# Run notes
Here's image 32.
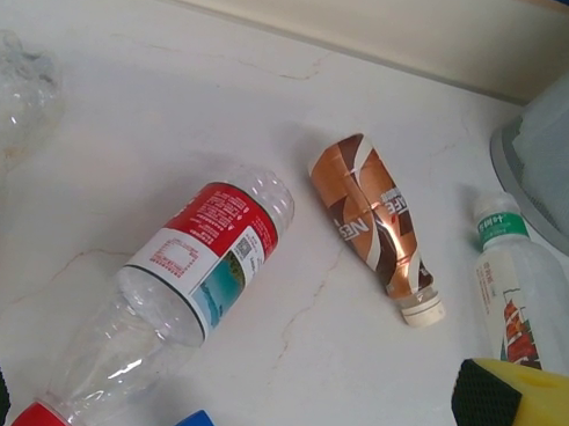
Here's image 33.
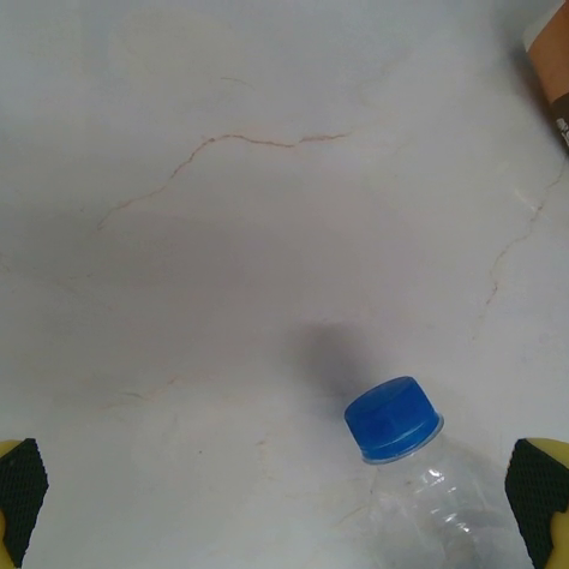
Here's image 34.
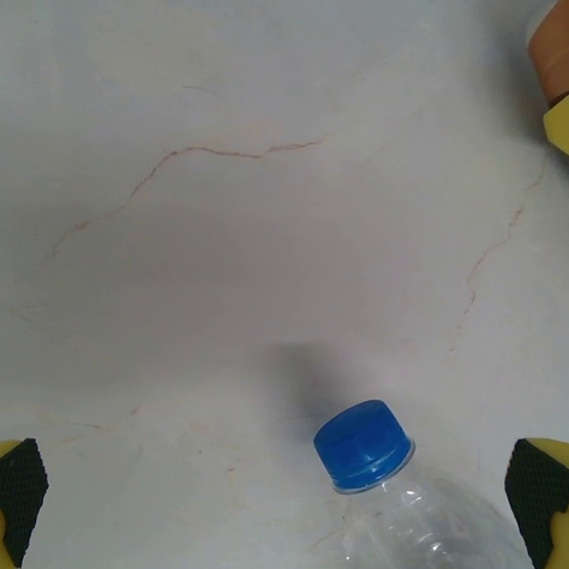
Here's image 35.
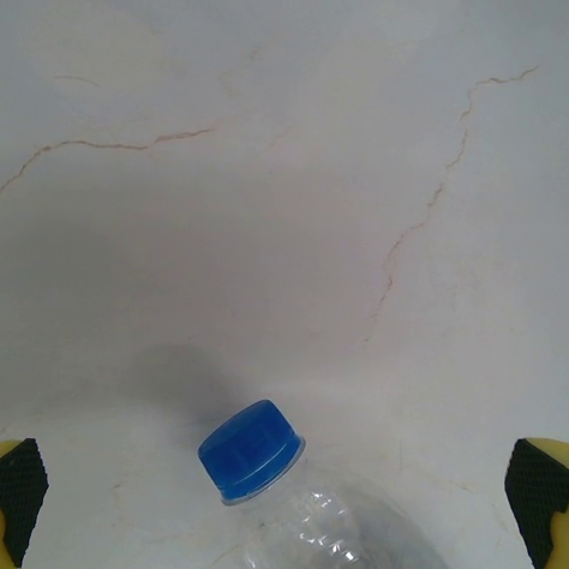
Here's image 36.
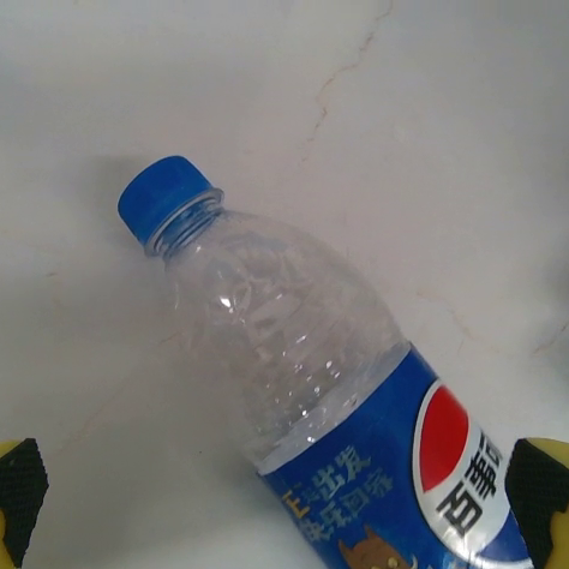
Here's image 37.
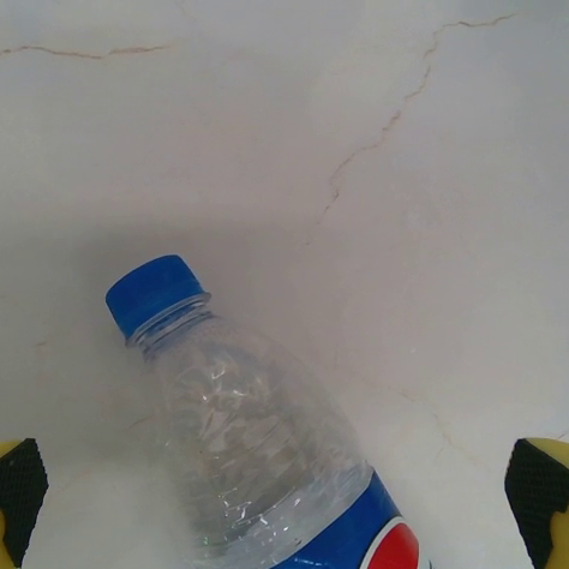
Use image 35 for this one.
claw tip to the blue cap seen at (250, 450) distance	1.9 inches
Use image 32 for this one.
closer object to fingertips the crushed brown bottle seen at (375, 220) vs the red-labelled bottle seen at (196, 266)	The red-labelled bottle
